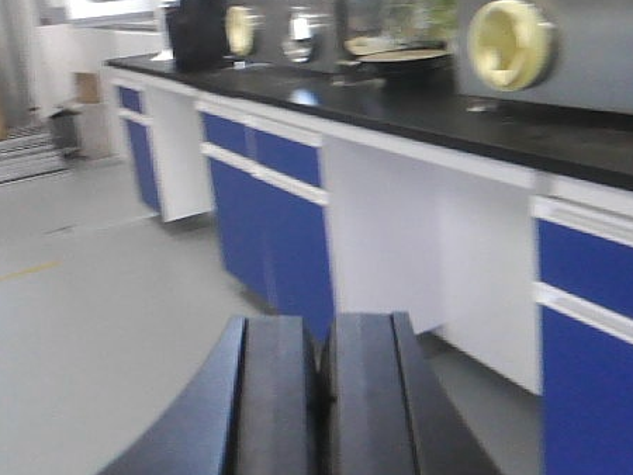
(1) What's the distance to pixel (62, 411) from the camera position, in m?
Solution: about 1.811 meters
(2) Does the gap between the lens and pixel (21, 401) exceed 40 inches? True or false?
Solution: true
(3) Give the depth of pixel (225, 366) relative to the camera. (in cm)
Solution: about 10.5 centimeters
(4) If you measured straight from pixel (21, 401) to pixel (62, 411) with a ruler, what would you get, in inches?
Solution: about 5.6 inches
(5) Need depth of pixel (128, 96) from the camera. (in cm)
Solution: about 288.5 centimeters
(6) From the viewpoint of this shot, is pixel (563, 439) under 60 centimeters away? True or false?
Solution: false
